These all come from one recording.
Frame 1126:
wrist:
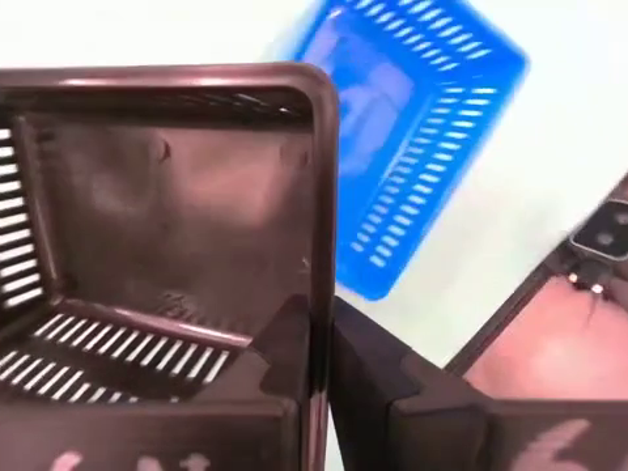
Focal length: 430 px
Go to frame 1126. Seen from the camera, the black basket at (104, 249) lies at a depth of 0.167 m.
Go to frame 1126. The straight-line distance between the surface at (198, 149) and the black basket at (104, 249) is 0.062 m.
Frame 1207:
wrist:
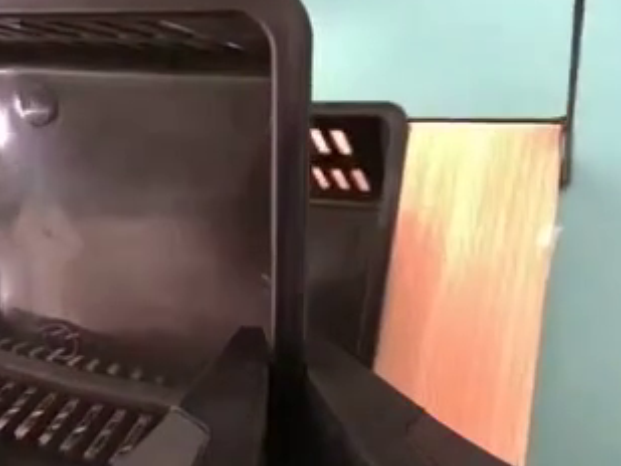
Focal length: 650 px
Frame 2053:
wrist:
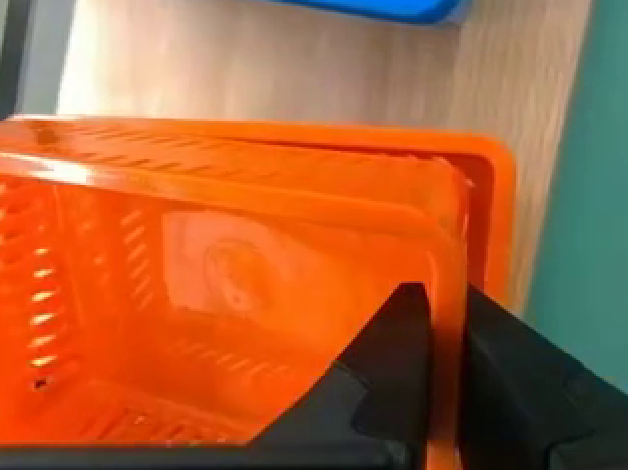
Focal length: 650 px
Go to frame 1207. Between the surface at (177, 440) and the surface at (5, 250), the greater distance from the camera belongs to the surface at (5, 250).
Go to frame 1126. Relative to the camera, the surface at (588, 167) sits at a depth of 0.330 m.
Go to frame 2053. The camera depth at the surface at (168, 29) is 0.239 m.
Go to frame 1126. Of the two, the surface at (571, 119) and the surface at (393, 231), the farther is the surface at (571, 119).
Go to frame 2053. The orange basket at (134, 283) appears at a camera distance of 0.183 m.
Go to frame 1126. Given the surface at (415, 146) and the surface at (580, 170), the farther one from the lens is the surface at (580, 170).
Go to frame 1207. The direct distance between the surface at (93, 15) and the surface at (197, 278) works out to 0.078 m.
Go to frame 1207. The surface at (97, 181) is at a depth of 0.152 m.
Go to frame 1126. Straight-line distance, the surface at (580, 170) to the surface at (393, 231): 0.176 m.
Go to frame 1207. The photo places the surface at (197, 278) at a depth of 0.153 m.
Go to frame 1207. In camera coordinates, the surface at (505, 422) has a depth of 0.189 m.
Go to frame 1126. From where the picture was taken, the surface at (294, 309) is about 0.095 m away.
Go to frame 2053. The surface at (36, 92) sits 1.451 m from the camera.
